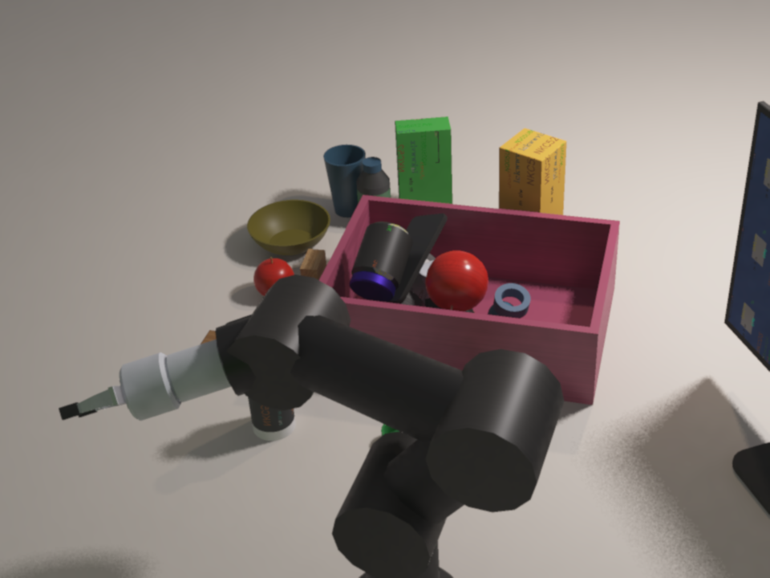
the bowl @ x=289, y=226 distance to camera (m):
1.9
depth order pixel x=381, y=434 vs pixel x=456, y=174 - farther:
pixel x=456, y=174
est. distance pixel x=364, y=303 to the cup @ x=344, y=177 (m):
0.4
